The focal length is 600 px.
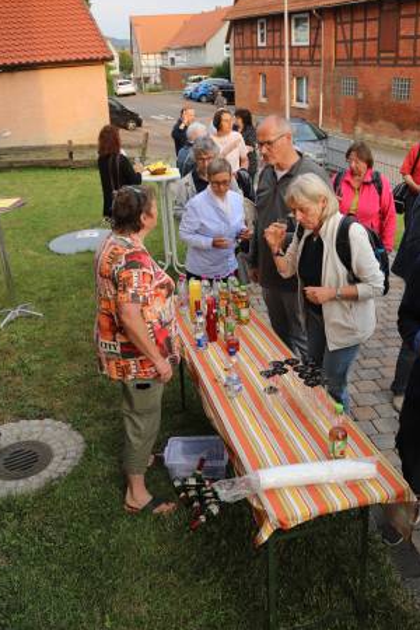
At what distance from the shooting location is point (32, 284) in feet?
26.9

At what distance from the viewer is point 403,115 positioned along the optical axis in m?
22.6

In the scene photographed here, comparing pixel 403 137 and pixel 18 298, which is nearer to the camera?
pixel 18 298

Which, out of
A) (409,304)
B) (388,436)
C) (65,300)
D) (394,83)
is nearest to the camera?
(409,304)

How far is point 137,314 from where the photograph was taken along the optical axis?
351cm

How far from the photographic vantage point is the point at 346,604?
3.33 m

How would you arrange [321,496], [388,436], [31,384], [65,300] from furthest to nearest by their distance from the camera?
[65,300], [31,384], [388,436], [321,496]

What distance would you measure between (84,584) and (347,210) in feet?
13.0

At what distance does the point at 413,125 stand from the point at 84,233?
16377mm

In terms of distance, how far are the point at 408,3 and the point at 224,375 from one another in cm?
2206

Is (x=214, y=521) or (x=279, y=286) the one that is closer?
(x=214, y=521)

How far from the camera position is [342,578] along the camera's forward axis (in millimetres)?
3480

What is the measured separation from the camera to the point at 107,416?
5.22 meters

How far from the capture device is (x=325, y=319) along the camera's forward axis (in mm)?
4091

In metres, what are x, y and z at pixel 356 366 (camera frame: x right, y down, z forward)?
(1.43, 0.49, 5.90)

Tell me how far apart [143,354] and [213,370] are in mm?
555

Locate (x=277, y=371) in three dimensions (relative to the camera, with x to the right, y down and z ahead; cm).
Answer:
(42, 35, 376)

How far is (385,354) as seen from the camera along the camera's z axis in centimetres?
613

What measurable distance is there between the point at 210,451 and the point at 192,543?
79cm

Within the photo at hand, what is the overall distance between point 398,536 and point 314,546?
537mm

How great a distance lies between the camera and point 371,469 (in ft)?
9.77

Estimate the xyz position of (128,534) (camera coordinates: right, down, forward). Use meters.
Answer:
(-0.52, 1.37, 3.87)

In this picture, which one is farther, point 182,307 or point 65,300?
point 65,300
